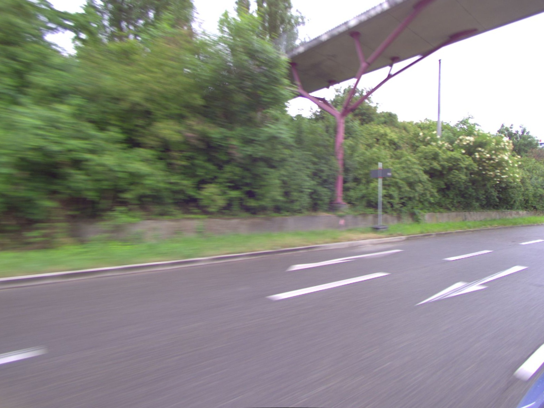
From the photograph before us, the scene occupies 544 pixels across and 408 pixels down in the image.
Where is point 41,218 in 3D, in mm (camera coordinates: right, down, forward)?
(-5617, 343, 8520)

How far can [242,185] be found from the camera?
12621 mm

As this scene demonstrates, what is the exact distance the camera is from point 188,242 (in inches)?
363

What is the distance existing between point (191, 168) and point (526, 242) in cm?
1266

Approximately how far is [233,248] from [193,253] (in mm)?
1062

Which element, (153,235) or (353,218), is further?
(353,218)

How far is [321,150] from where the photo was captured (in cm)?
1768

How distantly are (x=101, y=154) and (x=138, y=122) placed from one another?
1.72 metres

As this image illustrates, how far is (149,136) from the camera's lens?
10.2 m

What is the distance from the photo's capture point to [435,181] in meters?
19.2

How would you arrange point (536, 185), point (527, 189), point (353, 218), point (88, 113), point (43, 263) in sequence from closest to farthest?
point (43, 263) < point (88, 113) < point (353, 218) < point (527, 189) < point (536, 185)

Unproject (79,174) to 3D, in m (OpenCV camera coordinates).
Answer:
(-4.99, -0.73, 9.03)

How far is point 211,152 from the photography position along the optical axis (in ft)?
37.3

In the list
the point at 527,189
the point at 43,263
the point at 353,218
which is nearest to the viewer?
the point at 43,263

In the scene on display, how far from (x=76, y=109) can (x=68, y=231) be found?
129 inches

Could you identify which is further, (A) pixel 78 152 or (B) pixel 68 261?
(A) pixel 78 152

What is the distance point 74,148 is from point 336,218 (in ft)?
32.3

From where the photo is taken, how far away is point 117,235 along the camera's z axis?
9.30 metres

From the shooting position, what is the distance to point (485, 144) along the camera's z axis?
68.0 feet

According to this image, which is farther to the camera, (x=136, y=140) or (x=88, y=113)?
(x=136, y=140)

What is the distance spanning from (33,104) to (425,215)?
58.7ft

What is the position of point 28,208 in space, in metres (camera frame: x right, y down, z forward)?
(-6.19, 0.11, 8.89)

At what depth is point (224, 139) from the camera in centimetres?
1135
